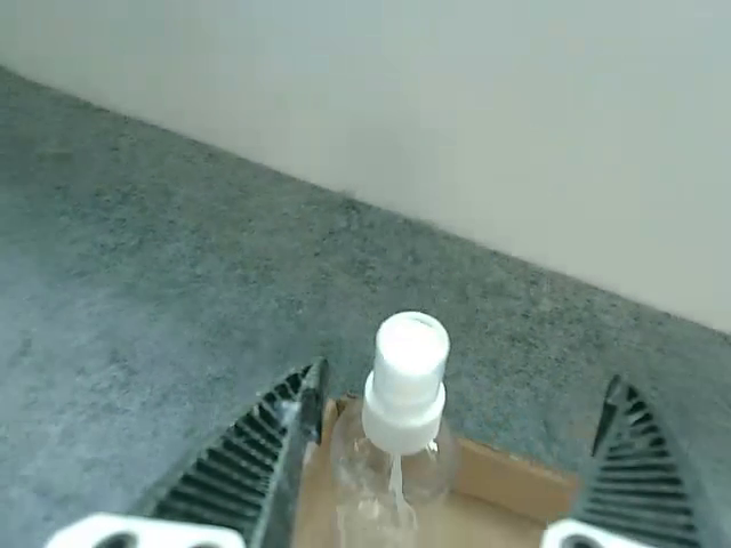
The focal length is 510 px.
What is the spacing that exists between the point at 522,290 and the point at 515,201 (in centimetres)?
5.7

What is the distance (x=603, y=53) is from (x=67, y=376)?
31.5cm

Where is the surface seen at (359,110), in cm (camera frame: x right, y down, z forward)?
(-1.3, -10.9, 34.0)

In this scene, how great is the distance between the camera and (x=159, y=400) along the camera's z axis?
0.261 m

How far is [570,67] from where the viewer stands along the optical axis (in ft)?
0.871

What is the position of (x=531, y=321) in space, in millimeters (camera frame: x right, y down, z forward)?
(94, 29, 315)

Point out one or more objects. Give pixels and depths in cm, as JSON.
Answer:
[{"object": "cardboard box", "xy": [520, 477], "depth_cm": 21.4}, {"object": "capped bottle", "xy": [394, 462], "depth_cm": 15.1}]

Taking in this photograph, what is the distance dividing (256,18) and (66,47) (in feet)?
0.688

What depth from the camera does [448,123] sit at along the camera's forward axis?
0.318m

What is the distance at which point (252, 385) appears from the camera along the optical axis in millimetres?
270

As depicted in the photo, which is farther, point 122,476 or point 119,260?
point 119,260

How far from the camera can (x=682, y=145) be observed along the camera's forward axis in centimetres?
26.5

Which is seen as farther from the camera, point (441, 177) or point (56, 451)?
point (441, 177)

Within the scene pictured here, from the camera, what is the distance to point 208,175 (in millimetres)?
392

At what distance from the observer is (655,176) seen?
0.923 feet

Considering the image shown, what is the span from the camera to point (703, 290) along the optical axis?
31.0cm

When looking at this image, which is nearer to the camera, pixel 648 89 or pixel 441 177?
pixel 648 89

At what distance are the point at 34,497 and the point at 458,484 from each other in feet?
0.612
